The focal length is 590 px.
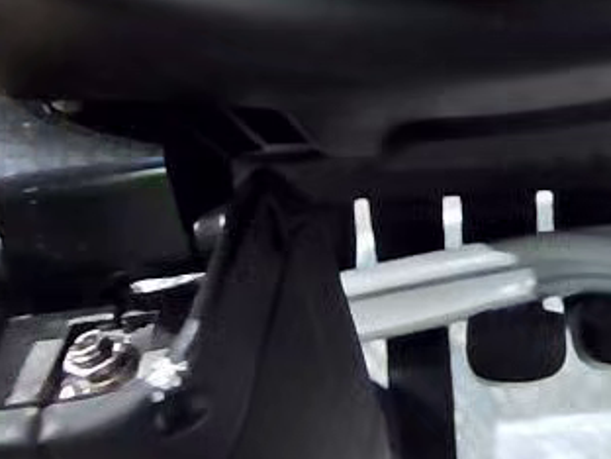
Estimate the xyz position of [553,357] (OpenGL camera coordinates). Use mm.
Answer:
(52, -27, -118)

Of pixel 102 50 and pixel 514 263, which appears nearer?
pixel 102 50

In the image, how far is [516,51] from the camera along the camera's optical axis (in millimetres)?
48

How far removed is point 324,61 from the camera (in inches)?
1.95

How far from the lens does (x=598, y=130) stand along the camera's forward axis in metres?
0.060

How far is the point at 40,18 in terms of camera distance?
0.050 meters

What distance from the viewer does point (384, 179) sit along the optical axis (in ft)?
0.233

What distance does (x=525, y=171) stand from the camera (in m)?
0.080

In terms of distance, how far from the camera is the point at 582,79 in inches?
1.98

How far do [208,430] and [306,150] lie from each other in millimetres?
30

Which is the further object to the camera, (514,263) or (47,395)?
(514,263)

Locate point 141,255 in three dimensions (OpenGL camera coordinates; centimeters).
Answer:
(-1.5, -0.3, -6.0)

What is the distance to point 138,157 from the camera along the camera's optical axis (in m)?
0.057

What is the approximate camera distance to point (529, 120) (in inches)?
2.28

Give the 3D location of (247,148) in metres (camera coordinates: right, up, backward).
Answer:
(-0.006, 0.008, -0.064)

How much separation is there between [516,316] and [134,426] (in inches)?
3.42

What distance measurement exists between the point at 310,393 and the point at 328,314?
0.010 m

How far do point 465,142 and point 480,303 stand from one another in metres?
0.049

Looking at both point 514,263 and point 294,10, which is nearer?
point 294,10

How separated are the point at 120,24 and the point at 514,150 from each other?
0.132 feet
